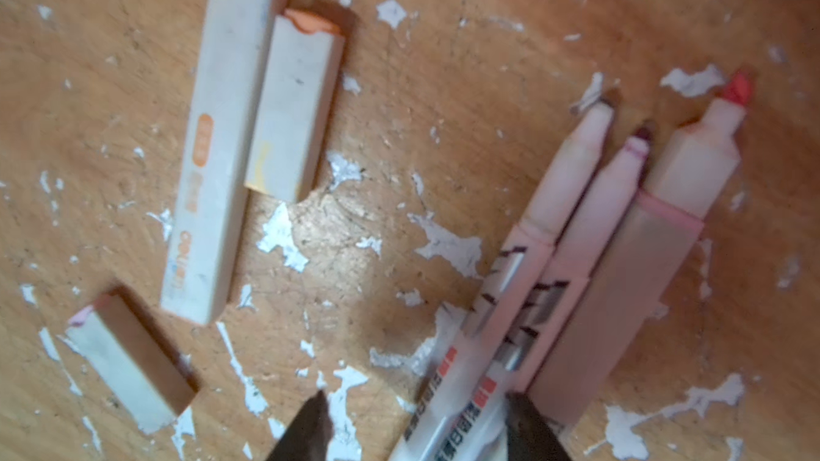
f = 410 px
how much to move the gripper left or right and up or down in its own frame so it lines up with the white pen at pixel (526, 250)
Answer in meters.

0.025 m right and 0.035 m up

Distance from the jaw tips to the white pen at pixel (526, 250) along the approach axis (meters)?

about 0.012 m

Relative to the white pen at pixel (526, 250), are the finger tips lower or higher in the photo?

lower

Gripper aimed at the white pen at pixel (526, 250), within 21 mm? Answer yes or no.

no

